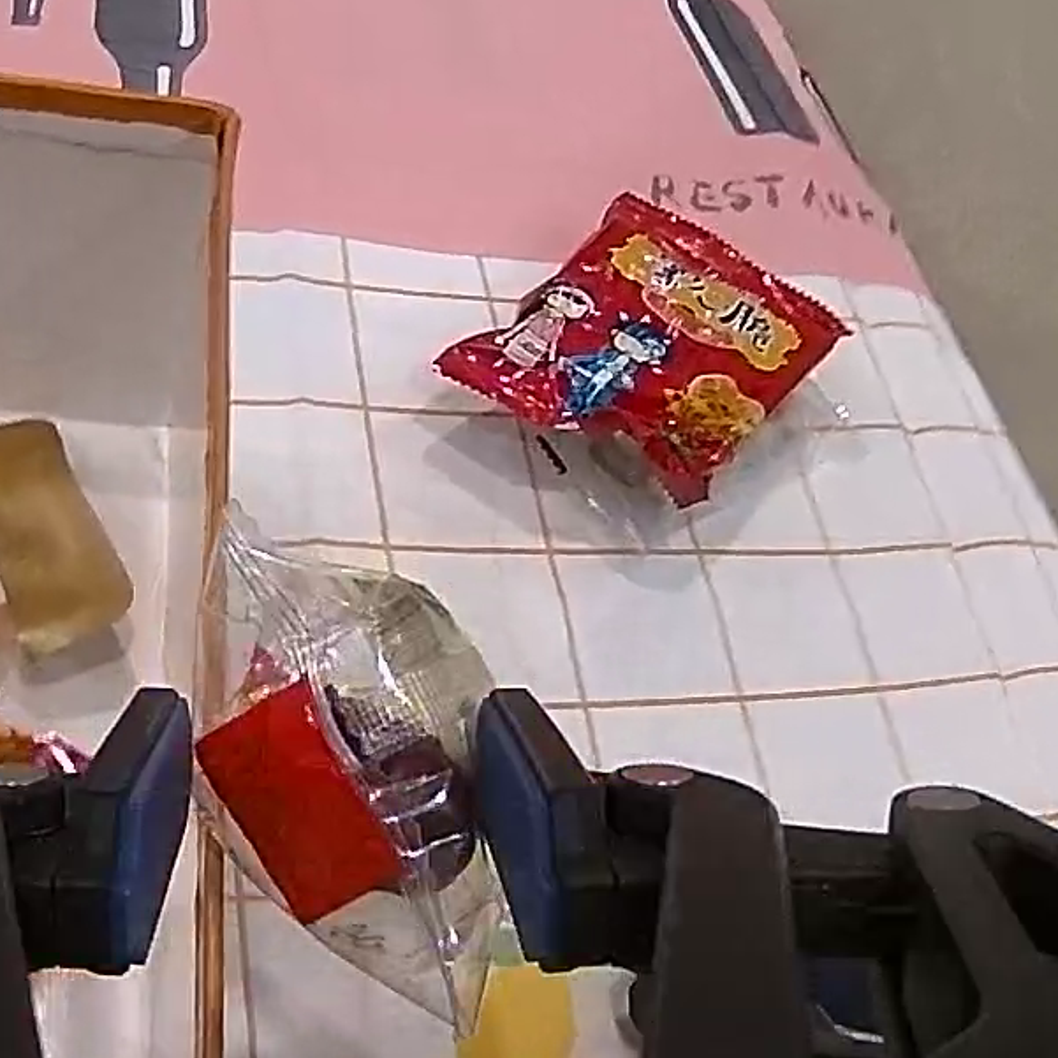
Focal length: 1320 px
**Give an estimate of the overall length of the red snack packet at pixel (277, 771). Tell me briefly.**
The physical length of the red snack packet at pixel (277, 771) comes to roughly 0.024 metres.

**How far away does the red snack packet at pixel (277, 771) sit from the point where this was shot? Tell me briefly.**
The distance between the lens and the red snack packet at pixel (277, 771) is 0.139 metres.

